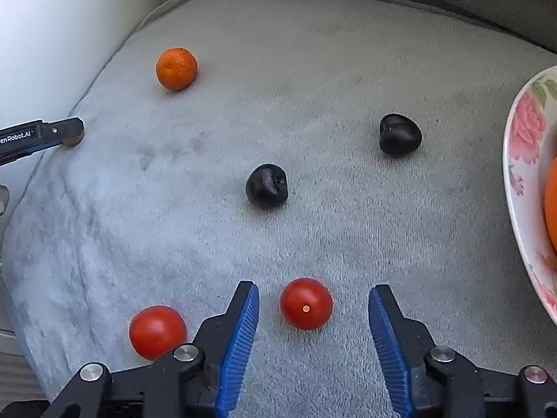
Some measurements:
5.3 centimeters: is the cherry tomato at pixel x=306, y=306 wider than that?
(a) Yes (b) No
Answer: b
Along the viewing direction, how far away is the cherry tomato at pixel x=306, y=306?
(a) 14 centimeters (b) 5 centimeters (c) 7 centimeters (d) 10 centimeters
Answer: a
